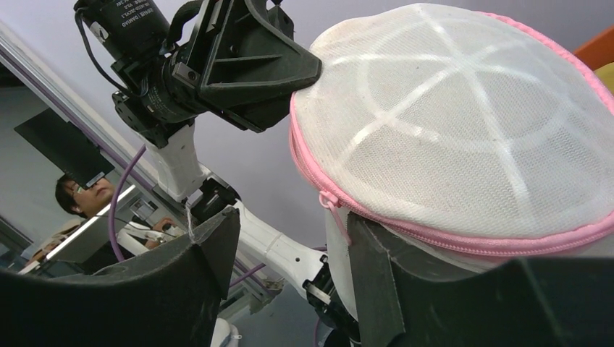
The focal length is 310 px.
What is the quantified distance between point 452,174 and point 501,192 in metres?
0.018

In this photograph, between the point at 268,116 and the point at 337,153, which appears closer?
the point at 337,153

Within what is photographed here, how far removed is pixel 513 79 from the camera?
0.438 feet

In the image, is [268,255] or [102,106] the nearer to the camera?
[268,255]

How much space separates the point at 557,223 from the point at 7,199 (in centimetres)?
341.6

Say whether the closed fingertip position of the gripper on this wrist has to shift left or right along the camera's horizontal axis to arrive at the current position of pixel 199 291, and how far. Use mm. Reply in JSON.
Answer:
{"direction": "left", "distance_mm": 24}

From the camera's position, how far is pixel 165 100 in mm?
277

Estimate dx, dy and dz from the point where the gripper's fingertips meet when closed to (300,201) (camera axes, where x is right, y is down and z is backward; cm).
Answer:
(-0.8, 4.2, -60.7)

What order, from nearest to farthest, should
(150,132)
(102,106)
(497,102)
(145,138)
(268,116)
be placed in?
(497,102) < (268,116) < (150,132) < (145,138) < (102,106)

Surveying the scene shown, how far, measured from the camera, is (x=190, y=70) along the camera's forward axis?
20.8cm

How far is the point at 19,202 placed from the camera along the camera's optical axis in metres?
2.501

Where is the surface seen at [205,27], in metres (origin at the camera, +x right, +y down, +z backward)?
(-0.072, -0.106, -0.220)

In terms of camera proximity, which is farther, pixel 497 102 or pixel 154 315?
pixel 497 102

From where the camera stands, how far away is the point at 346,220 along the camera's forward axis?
0.471 ft

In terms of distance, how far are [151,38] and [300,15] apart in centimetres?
43.4

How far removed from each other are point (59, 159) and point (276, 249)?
0.658 metres

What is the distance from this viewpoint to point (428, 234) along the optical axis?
0.115 m

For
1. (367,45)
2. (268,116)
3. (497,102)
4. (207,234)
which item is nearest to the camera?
(207,234)

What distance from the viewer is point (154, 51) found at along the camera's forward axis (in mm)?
272

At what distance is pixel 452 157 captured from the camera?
4.78 inches

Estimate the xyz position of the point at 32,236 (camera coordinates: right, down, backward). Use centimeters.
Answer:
(-219.2, 47.8, -247.1)

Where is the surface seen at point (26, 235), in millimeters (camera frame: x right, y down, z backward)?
(-2222, 464, -2454)

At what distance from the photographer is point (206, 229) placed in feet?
0.364

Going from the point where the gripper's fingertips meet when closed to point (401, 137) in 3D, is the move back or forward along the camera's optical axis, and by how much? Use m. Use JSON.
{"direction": "back", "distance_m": 0.020}

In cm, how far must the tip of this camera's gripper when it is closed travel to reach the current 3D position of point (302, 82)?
7.3

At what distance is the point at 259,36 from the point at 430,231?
0.165m

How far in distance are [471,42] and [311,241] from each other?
2.261 feet
